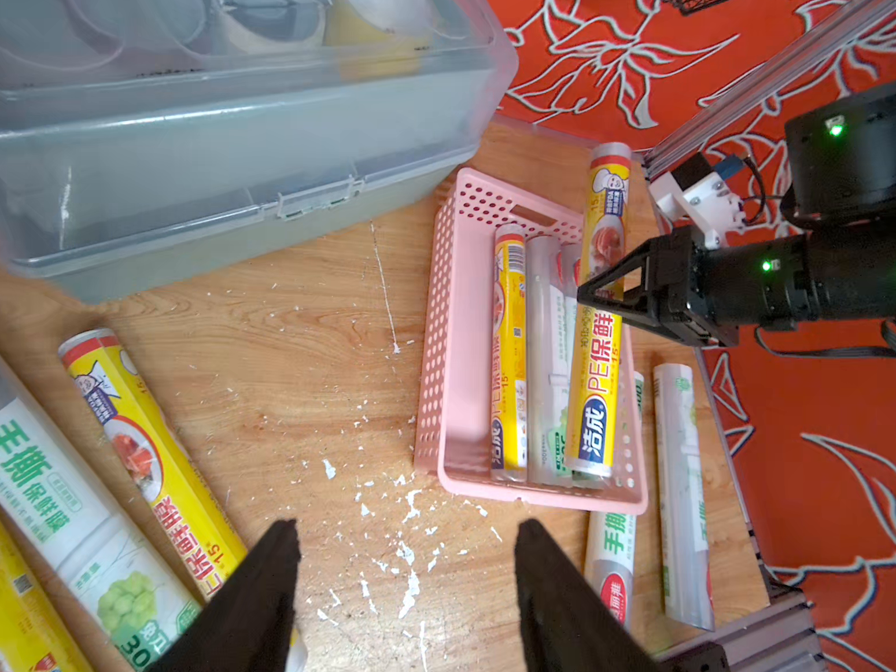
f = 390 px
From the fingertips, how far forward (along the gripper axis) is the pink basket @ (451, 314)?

~298 mm

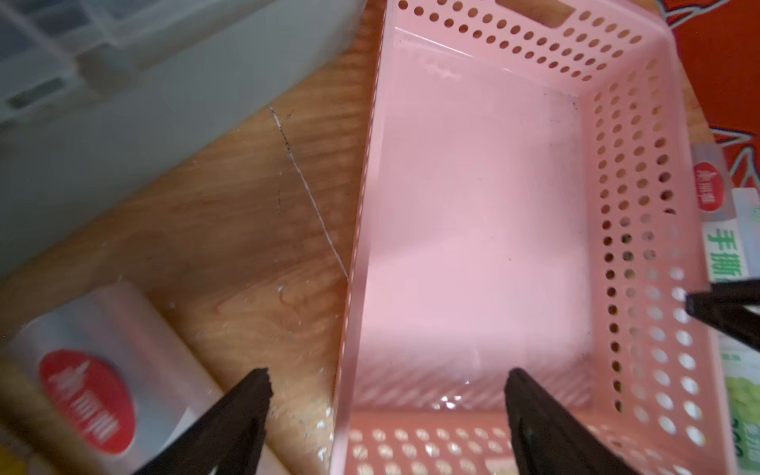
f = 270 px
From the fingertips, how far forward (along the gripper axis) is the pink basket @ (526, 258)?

~144 mm

